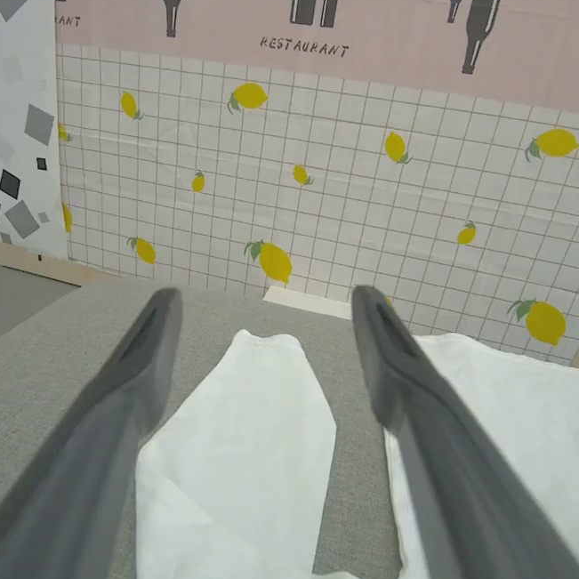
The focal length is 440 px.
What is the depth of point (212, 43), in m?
0.91
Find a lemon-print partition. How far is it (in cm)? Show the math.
Pixel: (358, 188)
Endpoints: (329, 296), (366, 83)
Span in pixels = √((366 - 329)² + (296 - 83)²) = 216 px
Actual span ≈ 46.9 cm
Distance from the camera = focal length · actual span / span in pixels = 440 · 46.9 / 216 = 95.5 cm
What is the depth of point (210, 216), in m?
1.06
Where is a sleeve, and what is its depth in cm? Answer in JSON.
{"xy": [234, 446], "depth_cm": 30.0}
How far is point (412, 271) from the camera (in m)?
0.97
